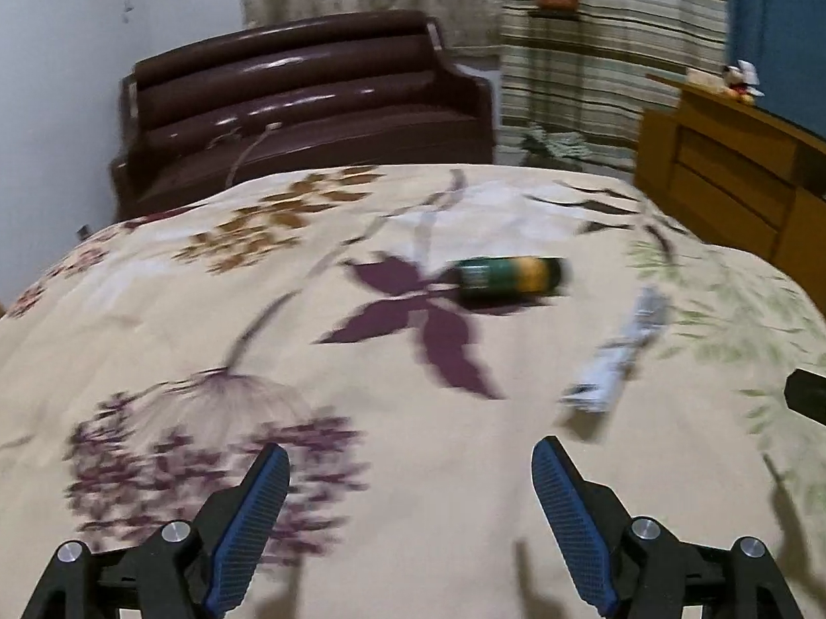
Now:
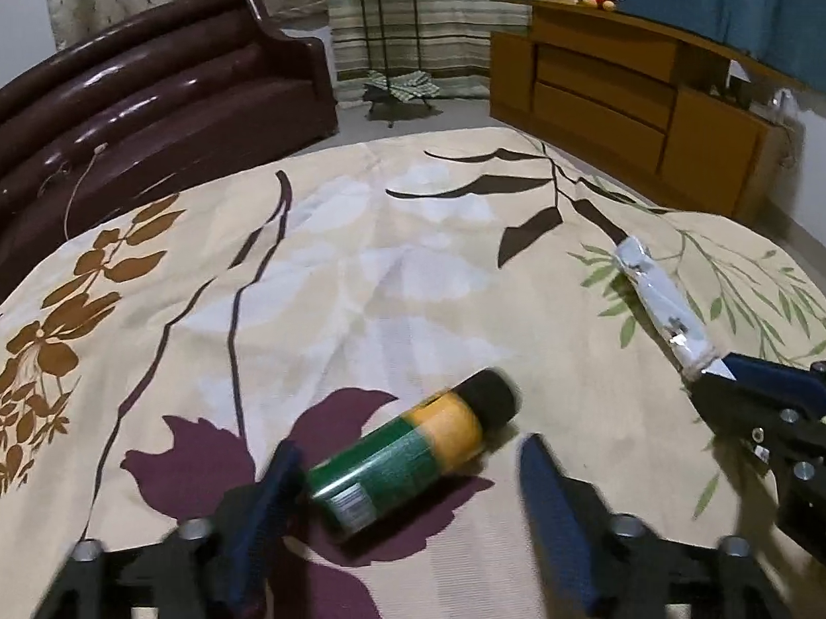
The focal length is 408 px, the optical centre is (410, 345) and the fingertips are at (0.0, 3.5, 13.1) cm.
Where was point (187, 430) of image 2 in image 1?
[386, 260]
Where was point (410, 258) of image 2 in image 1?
[529, 220]
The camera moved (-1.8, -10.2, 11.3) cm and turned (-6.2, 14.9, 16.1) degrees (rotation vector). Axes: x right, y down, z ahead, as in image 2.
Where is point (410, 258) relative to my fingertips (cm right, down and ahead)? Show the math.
Same point in image 1: (529, 220)
Lens distortion: too large to triangulate
Depth ≈ 18.6 cm
Right of the camera = (x − centre x) × depth ÷ focal length = (410 − 410) × 18.6 ÷ 408 = 0.0 cm
Down from the camera = (y − centre y) × depth ÷ focal length = (258 − 345) × 18.6 ÷ 408 = -4.0 cm
From the fingertips = (right, down, depth) − fingertips = (0.0, -4.0, 18.6) − (0.0, 3.5, 13.1) = (0.0, -7.5, 5.5) cm
Between the fingers? no
